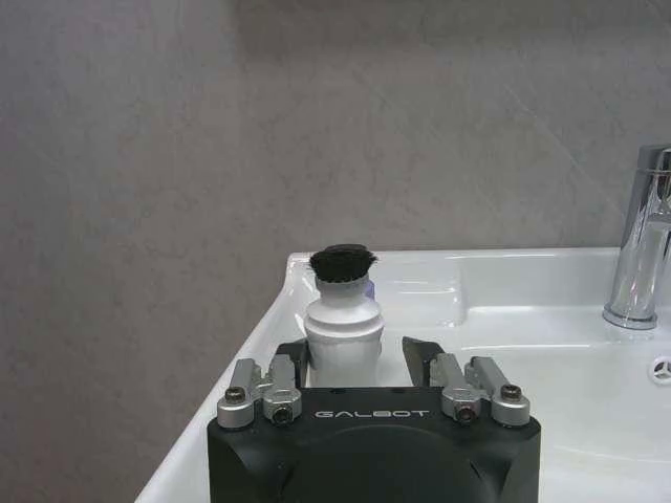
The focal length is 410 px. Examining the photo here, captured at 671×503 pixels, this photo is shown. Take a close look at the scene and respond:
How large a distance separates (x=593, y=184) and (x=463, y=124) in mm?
174

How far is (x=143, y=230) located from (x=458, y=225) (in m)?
0.420

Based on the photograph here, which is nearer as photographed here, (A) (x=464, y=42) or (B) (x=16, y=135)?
(A) (x=464, y=42)

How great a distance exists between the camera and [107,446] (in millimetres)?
663

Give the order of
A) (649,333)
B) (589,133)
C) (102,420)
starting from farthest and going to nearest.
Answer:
(102,420)
(589,133)
(649,333)

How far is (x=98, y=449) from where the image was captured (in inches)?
26.22

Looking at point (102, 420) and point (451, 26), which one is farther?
point (102, 420)

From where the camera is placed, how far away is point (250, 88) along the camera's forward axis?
49.8 cm

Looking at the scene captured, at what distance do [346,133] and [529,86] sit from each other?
0.715ft

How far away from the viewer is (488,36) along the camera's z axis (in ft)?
1.510

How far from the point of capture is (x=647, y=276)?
42.8 centimetres

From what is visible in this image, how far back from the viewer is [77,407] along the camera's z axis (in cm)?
64.8

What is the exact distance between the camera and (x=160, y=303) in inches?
23.06

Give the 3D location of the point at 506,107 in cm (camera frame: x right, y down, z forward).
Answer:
(19.8, -17.5, 47.7)

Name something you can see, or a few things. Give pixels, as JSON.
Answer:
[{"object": "white bottle", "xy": [342, 325]}]

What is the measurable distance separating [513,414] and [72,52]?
24.46 inches

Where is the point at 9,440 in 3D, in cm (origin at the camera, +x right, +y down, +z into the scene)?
(-54.4, 30.5, 67.8)

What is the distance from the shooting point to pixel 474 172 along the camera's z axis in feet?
1.638
